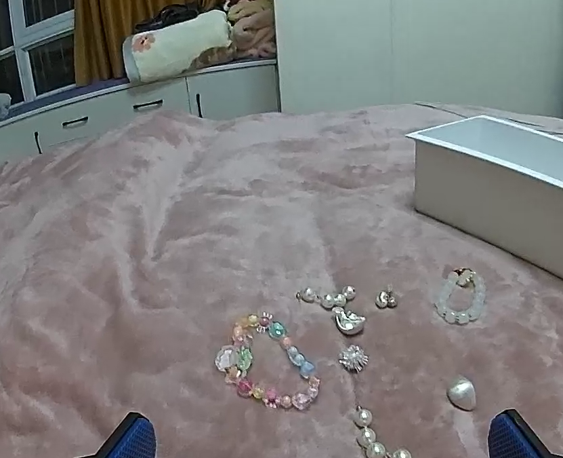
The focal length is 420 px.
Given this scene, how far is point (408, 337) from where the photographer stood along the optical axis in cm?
30.0

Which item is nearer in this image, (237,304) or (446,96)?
(237,304)

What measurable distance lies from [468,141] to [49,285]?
52.9cm

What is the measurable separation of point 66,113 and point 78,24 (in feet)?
2.118

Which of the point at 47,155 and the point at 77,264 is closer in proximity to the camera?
the point at 77,264

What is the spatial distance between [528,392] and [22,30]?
9.063 ft

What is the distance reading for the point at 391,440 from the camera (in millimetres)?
224

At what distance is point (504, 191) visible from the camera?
0.373m

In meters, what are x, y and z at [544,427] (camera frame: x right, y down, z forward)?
(0.177, 0.128, 0.215)

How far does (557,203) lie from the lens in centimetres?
32.3

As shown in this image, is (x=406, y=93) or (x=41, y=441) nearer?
(x=41, y=441)

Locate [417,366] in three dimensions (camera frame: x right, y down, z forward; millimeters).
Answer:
(97, 97, 274)

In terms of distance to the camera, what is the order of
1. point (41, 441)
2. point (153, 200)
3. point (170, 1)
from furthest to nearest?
point (170, 1), point (153, 200), point (41, 441)

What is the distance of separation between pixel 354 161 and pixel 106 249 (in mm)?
380

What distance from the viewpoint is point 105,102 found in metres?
1.646

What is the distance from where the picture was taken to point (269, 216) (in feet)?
1.509

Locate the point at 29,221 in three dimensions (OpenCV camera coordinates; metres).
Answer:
(-0.367, -0.025, 0.527)

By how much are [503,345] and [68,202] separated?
1.604 feet

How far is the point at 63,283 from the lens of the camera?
33.6cm

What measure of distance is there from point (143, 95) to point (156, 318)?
155.2cm

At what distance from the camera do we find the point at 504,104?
1437 mm

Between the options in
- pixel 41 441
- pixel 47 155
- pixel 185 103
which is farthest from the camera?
pixel 185 103

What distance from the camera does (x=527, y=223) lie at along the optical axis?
1.192 ft
